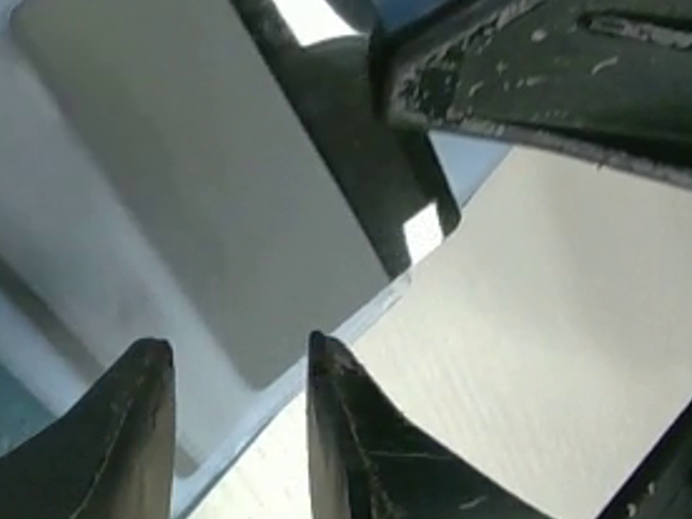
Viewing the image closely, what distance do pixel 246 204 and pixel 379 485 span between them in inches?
3.46

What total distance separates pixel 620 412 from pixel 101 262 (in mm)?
189

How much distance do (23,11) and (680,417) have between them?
0.26m

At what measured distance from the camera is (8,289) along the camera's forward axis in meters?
0.14

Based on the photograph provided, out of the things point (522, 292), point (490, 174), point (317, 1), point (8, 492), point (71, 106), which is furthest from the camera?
point (522, 292)

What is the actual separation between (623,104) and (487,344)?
0.09 meters

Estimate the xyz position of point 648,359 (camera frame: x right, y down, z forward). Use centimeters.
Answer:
(8.7, 2.9, 29.8)

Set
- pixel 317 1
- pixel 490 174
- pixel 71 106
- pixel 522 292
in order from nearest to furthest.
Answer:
pixel 71 106
pixel 317 1
pixel 490 174
pixel 522 292

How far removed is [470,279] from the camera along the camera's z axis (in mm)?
232

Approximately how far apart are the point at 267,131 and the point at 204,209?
1.7 cm

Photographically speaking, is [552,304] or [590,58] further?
[552,304]

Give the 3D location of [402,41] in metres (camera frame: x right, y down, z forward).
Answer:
(0.009, -0.038, 0.171)

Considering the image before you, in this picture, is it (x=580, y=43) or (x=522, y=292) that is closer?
(x=580, y=43)

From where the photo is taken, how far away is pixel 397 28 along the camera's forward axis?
176 mm

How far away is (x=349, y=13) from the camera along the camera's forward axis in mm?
169

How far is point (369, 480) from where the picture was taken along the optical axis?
0.09m

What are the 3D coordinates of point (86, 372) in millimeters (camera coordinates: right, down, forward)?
(-43, 18, 157)

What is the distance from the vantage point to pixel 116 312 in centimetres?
15.8

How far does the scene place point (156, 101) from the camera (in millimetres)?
152

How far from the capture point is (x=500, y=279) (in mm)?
239

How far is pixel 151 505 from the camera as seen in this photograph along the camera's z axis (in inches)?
4.44

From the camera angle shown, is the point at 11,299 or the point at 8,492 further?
the point at 11,299

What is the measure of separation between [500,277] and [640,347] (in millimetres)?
75
